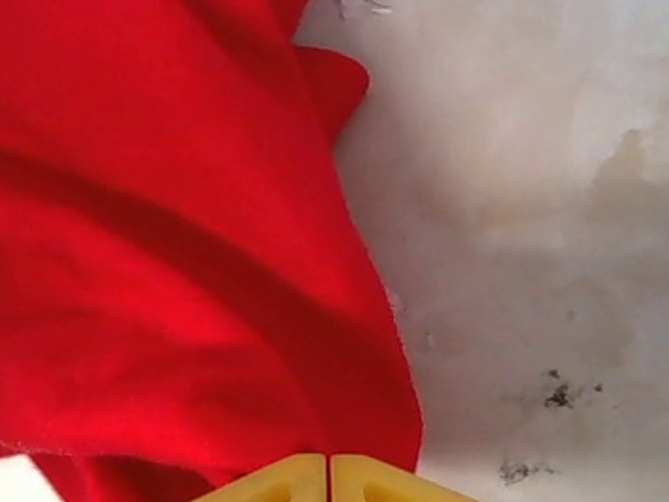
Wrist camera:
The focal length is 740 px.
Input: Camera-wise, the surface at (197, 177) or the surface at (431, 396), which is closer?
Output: The surface at (197, 177).
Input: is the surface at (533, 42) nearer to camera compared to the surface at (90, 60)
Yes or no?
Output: No.
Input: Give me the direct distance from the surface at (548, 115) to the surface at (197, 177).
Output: 7.3 centimetres.
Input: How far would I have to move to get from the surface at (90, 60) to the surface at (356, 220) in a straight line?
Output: 6.7 centimetres.
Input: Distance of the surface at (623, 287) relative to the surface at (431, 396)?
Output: 4.3 centimetres.
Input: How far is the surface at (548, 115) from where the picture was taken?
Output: 14.9 centimetres.
